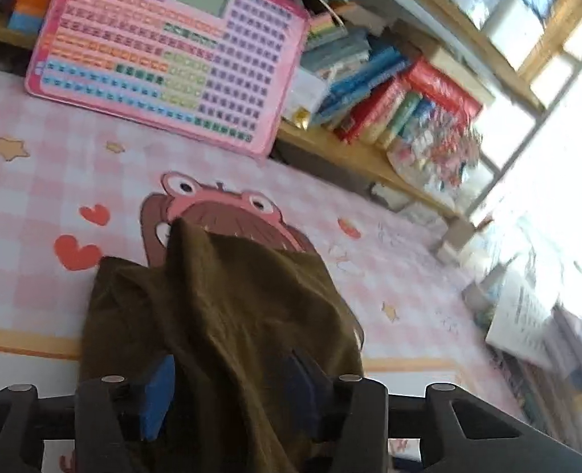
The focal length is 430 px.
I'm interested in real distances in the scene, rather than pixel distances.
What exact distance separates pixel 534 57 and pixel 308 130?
1.546 ft

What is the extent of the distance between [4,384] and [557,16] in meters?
0.911

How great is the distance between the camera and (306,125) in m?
0.617

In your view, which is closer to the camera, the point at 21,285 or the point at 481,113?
the point at 21,285

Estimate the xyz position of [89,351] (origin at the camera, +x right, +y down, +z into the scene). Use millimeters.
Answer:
(-102, 59, 195)

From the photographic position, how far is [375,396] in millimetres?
92

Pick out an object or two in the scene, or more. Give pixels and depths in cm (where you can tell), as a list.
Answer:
- pink keyboard toy (169, 35): 42.7 cm
- brown garment (231, 315)

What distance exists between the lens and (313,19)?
1.813 feet

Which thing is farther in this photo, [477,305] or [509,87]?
[509,87]

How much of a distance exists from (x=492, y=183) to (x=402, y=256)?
32.7 cm

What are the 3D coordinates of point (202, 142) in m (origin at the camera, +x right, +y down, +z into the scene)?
(-0.103, -0.112, 0.492)

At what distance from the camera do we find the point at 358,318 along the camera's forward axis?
0.400 metres

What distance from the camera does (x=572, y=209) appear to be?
149.2 cm

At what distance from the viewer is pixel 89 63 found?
0.386 metres

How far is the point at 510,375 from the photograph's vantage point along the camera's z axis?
0.522m

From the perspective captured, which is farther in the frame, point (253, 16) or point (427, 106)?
point (427, 106)

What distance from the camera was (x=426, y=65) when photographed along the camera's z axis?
665 mm

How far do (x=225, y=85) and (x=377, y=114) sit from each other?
0.299m
